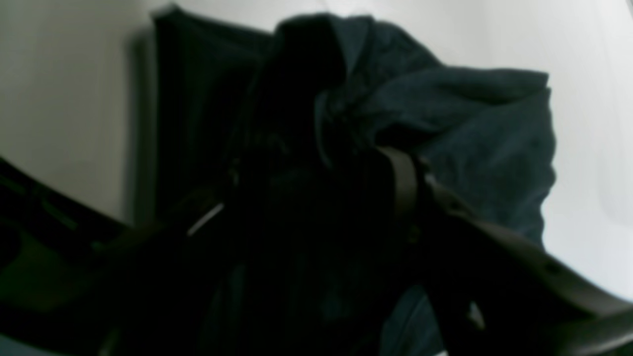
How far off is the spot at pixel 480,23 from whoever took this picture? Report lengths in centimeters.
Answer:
I'd say 19.8 centimeters.
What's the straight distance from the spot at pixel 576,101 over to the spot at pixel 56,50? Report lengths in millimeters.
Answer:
Roughly 407 millimeters in a straight line.
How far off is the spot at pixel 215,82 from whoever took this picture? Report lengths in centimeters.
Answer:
Close to 11.4 centimeters.
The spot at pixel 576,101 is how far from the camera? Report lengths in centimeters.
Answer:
27.6 centimeters.
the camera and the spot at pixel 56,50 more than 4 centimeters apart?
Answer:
Yes.
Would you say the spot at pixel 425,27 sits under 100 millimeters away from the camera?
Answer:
No.
